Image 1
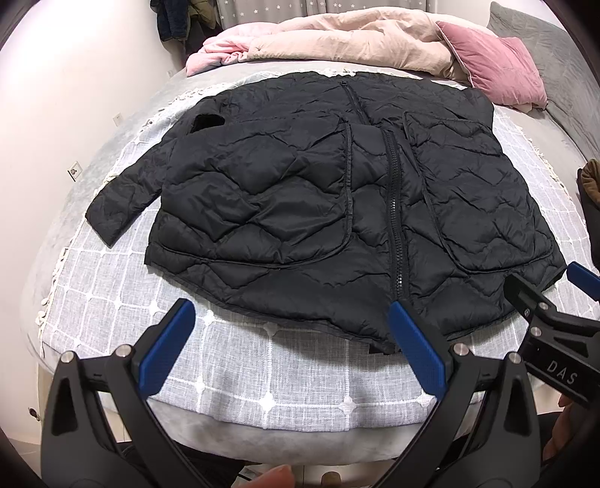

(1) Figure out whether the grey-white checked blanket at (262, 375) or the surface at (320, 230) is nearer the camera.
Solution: grey-white checked blanket at (262, 375)
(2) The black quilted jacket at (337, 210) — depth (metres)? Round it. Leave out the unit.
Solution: 0.23
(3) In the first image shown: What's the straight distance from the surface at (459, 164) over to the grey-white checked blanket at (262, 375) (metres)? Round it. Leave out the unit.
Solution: 0.36
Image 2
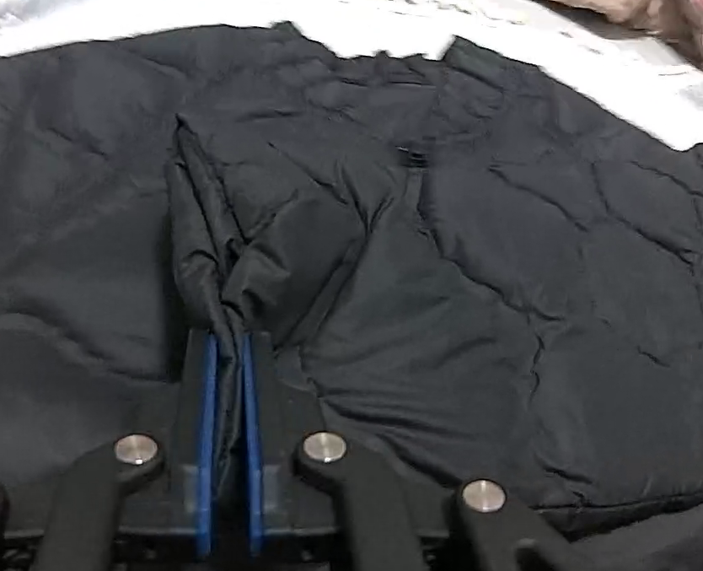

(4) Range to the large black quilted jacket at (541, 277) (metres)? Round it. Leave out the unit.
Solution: 0.20
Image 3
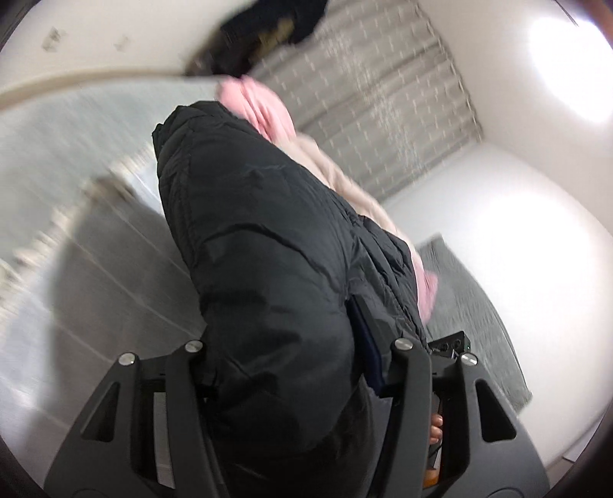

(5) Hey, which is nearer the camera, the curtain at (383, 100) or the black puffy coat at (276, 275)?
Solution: black puffy coat
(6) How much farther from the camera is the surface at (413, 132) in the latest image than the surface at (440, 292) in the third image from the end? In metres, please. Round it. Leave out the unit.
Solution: 2.08
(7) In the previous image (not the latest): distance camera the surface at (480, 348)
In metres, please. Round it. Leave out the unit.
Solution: 0.17
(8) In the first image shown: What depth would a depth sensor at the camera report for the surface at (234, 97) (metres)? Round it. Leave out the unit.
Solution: 0.42
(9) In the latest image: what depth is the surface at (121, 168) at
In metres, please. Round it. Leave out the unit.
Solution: 0.24
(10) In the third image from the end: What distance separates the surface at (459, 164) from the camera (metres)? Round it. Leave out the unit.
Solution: 0.25
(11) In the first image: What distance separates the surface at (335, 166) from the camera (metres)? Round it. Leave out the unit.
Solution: 0.24
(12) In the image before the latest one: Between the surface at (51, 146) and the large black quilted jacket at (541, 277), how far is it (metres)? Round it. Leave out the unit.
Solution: 0.21
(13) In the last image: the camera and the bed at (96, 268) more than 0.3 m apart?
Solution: no
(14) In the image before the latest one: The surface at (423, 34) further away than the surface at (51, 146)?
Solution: yes
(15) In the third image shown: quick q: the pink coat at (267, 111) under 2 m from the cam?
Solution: yes
